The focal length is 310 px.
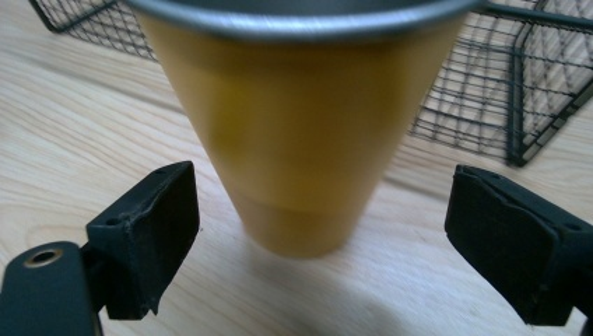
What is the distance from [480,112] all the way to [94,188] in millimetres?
234

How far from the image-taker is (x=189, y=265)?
0.449 ft

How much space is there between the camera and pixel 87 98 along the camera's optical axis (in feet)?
0.692

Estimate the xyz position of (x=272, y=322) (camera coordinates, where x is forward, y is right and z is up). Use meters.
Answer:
(0.122, -0.010, -0.062)

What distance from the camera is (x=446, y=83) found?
0.701ft

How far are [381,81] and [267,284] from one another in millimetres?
106

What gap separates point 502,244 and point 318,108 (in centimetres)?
5.6

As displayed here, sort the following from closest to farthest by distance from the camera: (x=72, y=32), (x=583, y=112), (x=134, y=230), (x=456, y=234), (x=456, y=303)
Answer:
1. (x=134, y=230)
2. (x=456, y=234)
3. (x=456, y=303)
4. (x=583, y=112)
5. (x=72, y=32)

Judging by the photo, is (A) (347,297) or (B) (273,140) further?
(A) (347,297)

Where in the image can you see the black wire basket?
(488, 90)

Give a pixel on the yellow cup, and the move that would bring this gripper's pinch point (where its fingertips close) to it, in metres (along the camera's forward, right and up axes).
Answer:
(301, 140), offset (-0.048, -0.008, 0.012)

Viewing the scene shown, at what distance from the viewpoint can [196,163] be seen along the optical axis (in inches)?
6.81

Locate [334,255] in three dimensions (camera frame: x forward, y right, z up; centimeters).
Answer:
(13.9, 1.8, -4.0)

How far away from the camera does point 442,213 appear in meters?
0.151

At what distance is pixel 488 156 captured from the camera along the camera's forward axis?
0.173 metres

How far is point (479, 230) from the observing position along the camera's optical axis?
0.255 feet

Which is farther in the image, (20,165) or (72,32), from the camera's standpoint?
(72,32)

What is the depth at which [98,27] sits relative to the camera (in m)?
0.271

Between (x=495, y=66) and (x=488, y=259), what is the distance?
0.679 ft
